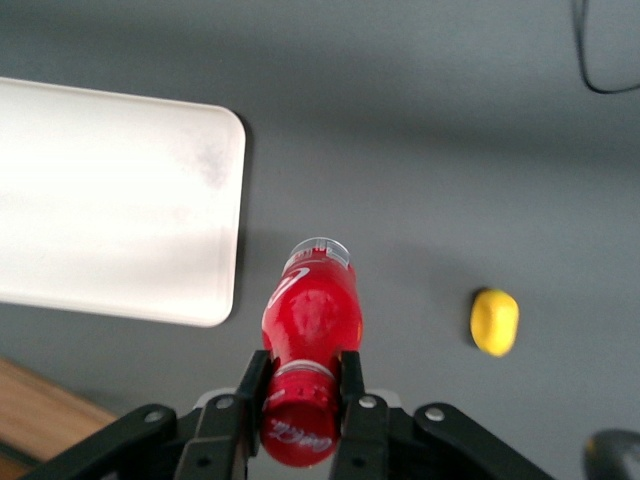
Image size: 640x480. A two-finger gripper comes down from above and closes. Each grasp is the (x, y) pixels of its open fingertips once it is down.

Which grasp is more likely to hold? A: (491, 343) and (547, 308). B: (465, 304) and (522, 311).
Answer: B

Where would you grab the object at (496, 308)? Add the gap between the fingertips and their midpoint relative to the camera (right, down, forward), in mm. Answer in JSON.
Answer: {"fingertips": [[463, 333], [519, 303]], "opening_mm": 77, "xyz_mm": [209, 98, 481]}

